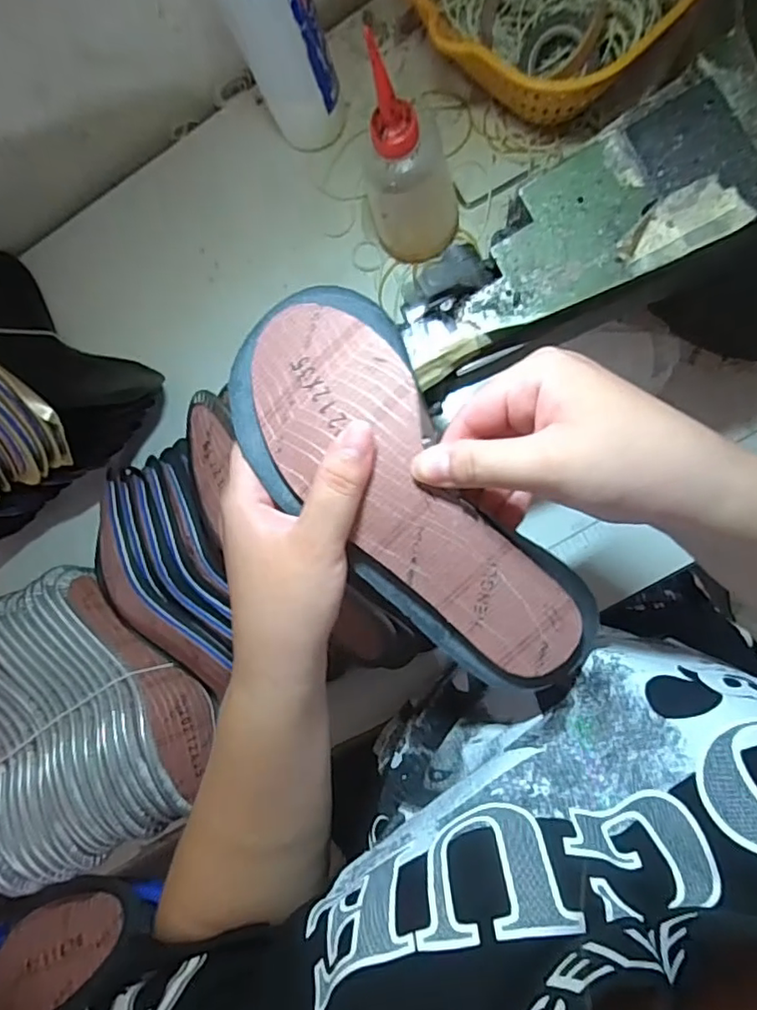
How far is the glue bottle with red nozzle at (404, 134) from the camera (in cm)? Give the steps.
Edges: (368, 25), (415, 265)
Actual span ≈ 16.7 cm
Apparent span = √((415 − 368)² + (265 − 25)²) = 245 px
Focal length ≈ 580 px
Depth = focal length × actual span / apparent span = 580 × 16.7 / 245 = 39.5 cm
